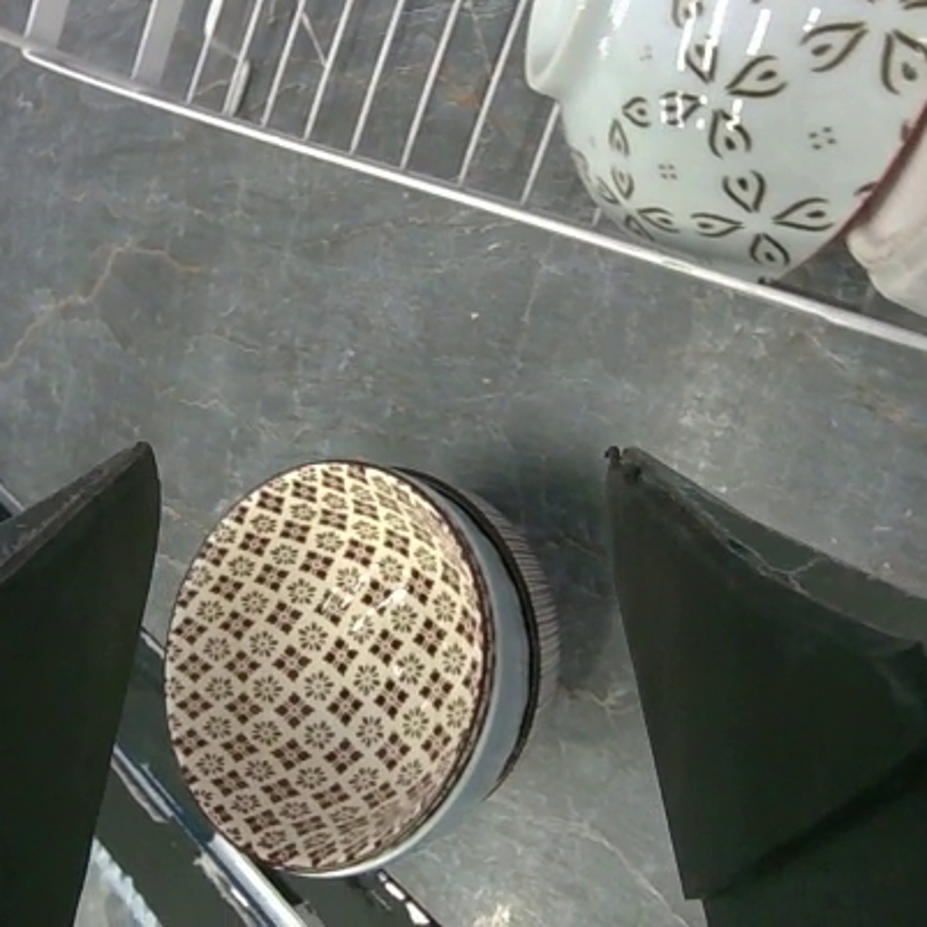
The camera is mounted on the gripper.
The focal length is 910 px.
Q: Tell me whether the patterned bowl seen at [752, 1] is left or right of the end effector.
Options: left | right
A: right
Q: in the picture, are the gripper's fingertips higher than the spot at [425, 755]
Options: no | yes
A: yes
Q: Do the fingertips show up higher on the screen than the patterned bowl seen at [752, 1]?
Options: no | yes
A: no
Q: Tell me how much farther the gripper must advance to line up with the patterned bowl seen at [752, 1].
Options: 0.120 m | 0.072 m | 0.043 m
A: 0.072 m
